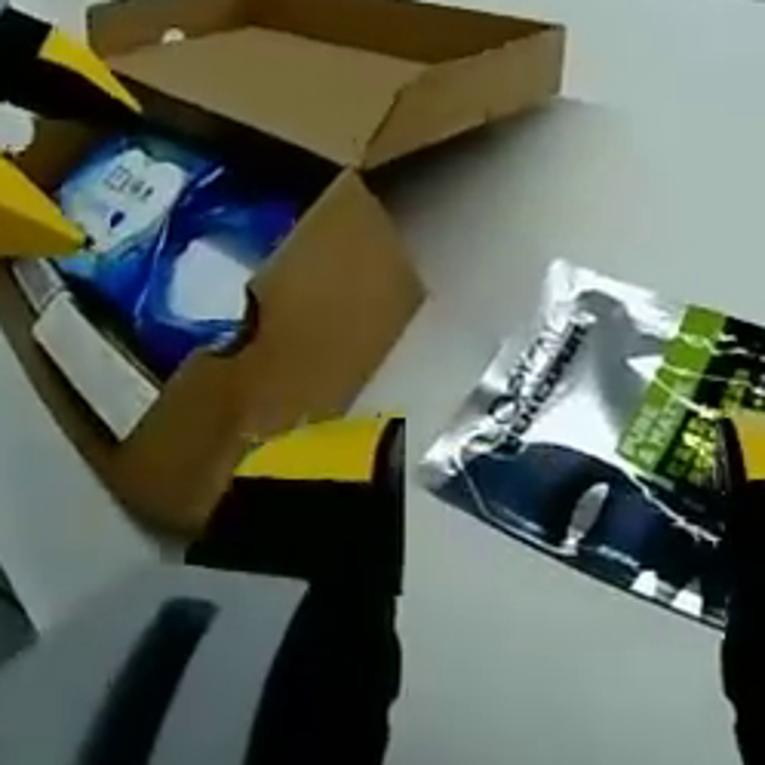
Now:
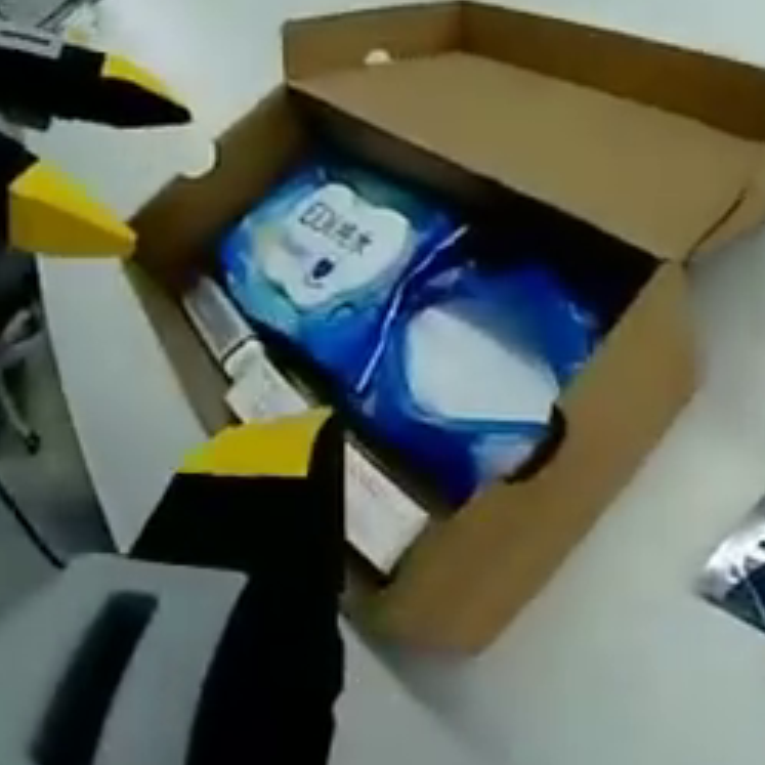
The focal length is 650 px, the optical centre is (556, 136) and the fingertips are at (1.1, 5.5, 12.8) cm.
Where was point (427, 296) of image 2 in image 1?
[193, 231]
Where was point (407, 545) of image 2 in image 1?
[141, 418]
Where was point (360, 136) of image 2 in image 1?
[153, 103]
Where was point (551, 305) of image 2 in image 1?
[282, 226]
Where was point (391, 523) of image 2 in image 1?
[135, 404]
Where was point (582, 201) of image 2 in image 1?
[297, 130]
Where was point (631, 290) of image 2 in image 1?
[316, 195]
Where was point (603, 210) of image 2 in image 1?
[311, 135]
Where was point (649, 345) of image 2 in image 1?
[348, 249]
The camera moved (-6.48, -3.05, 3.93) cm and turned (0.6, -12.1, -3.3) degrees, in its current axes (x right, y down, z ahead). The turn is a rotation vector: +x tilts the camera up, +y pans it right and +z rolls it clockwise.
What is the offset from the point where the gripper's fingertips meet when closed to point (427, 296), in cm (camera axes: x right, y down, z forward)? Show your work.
In image 1: (193, 231)
Lens distortion: large, but it mostly cancels out here
Without the rotation = (193, 231) rotated by (-0.6, 12.1, 3.3) degrees = (351, 214)
Parallax in y = 214 − 296 = -82 px
Pixels from centre = 214 − 136 = 78 px
Depth = (focal length × move down − pixels from centre × move ahead) ÷ parallax = (650 × (-3.05) − 78 × 3.93) ÷ (-82) = (-1982.5 − 306.54) ÷ (-82) = -2289.04 ÷ (-82) = 27.9 cm
Right of the camera ≈ -5.7 cm
Down from the camera ≈ 7.1 cm
From the fingertips = (right, down, depth) − fingertips = (-5.7, 7.1, 27.9) − (1.1, 5.5, 12.8) = (-6.8, 1.6, 15.1) cm
Between the fingers? no
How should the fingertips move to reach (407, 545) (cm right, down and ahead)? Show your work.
In image 1: (141, 418)
Lens distortion: large, but it mostly cancels out here
Without the rotation = (141, 418) rotated by (-0.6, 12.1, 3.3) degrees = (299, 378)
Parallax in y = 378 − 545 = -167 px
Pixels from centre = 378 − 136 = 242 px
Depth = (focal length × move down − pixels from centre × move ahead) ÷ parallax = (650 × (-3.05) − 242 × 3.93) ÷ (-167) = (-1982.5 − 951.06) ÷ (-167) = -2933.56 ÷ (-167) = 17.6 cm
Right of the camera ≈ -4.8 cm
Down from the camera ≈ 13.3 cm
From the fingertips = (right, down, depth) − fingertips = (-4.8, 13.3, 17.6) − (1.1, 5.5, 12.8) = (-5.9, 7.8, 4.8) cm
Between the fingers? no
